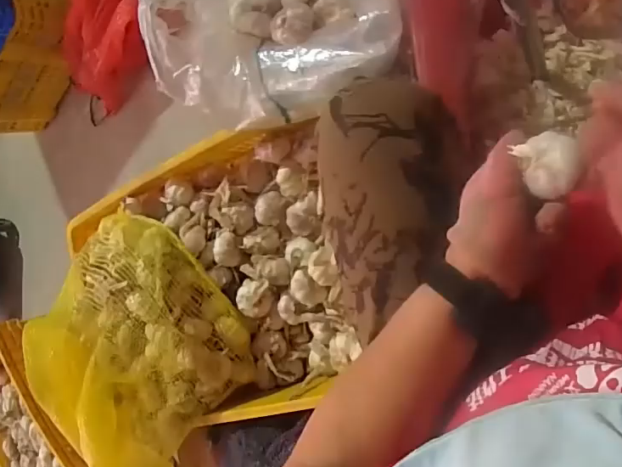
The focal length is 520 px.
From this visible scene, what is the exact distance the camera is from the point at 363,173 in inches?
15.28

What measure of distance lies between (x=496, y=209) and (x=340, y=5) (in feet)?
1.092

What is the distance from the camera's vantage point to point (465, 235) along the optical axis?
0.348m

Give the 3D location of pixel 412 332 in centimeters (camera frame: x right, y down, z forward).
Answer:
(6.8, 6.6, 34.0)

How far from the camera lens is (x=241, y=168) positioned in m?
0.737

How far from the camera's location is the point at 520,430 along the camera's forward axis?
201 millimetres

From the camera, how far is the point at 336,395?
34.6 centimetres

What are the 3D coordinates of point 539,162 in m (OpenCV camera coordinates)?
(0.153, -0.053, 0.332)

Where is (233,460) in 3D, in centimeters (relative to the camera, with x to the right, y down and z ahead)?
(-12.5, 30.7, 69.0)

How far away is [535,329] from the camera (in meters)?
0.368

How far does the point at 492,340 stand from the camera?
0.361m

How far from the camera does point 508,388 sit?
0.303 m

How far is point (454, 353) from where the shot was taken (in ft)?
1.135

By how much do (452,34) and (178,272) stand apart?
450 mm
